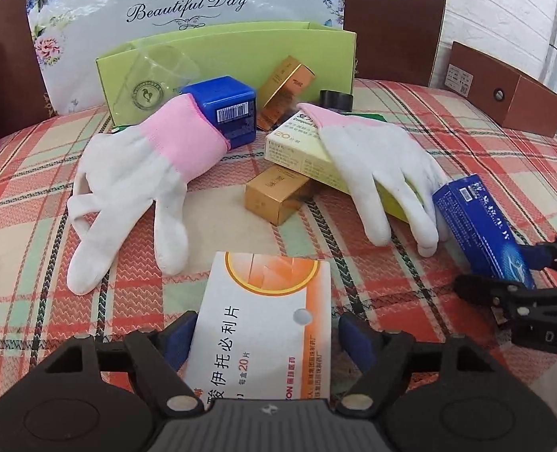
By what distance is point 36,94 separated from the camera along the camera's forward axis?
1.066 feet

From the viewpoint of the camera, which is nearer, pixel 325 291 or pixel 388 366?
pixel 388 366

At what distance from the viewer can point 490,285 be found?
14.3 centimetres

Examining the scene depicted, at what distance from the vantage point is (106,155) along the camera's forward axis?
18.1 cm

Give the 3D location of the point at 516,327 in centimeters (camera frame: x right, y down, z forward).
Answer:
(13.5, 5.4, 11.9)

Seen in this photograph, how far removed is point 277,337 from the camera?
126 mm

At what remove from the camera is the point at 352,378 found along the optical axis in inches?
5.20

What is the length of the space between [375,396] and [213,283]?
0.103 meters

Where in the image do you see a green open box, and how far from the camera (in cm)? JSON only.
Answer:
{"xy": [225, 59], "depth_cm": 26.5}

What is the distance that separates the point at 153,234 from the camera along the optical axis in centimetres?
18.0

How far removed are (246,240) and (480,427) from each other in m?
0.174

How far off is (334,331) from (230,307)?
5.8 centimetres

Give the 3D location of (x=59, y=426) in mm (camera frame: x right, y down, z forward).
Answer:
(-46, 41, 38)

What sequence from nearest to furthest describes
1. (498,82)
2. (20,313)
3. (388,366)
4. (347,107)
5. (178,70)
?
(388,366)
(20,313)
(178,70)
(347,107)
(498,82)

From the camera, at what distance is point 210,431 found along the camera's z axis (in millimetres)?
47

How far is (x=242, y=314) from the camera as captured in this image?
133 millimetres

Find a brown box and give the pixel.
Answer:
(508, 89)

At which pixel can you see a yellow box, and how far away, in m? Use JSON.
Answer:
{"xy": [293, 147], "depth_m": 0.201}

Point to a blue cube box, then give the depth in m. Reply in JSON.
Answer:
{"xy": [225, 109], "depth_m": 0.237}

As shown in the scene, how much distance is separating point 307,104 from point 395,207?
0.388 feet

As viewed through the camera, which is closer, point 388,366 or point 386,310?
point 388,366
